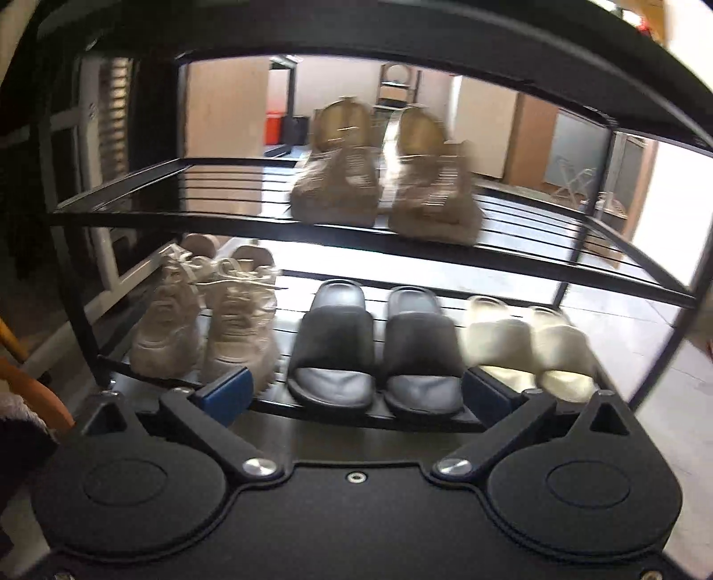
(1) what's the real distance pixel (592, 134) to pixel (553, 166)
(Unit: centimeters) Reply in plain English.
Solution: Between pixel (592, 134) and pixel (553, 166), the distance is 48.6 cm.
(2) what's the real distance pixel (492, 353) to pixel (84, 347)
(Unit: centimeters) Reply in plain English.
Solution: Between pixel (492, 353) and pixel (84, 347), the distance is 53.0 cm.
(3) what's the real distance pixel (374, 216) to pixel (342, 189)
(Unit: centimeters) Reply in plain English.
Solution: Between pixel (374, 216) and pixel (342, 189), the distance is 2.8 cm.
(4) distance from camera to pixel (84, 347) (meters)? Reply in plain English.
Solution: From the viewpoint of this photo, pixel (84, 347) is 0.320 m away.
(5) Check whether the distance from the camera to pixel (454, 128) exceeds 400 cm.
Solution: no
